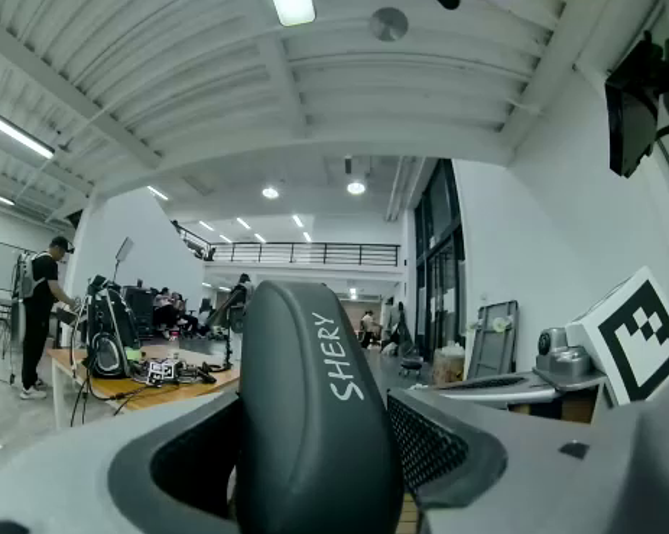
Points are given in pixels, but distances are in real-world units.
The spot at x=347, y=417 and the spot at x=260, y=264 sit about 7.3 meters from each other.
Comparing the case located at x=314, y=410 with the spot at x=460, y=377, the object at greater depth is the spot at x=460, y=377.
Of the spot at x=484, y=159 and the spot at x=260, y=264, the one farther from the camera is the spot at x=260, y=264.
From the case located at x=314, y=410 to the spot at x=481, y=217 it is 3.1 meters.
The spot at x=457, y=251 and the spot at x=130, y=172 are 5.2 meters apart.
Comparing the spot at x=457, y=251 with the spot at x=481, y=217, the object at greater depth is the spot at x=457, y=251.
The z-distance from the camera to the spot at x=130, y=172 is 2.2 meters.
